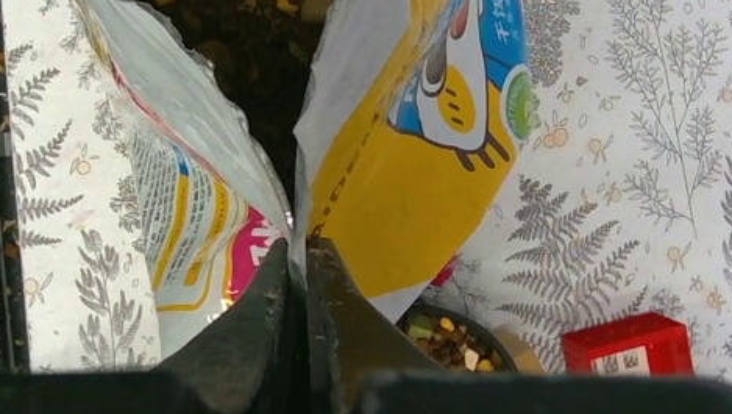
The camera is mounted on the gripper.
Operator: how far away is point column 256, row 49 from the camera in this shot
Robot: ~25.2 centimeters
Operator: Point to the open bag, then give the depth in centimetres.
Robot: column 420, row 128, 19.0 centimeters
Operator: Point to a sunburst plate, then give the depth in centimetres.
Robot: Not in this picture
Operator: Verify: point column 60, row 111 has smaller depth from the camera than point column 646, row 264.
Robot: Yes
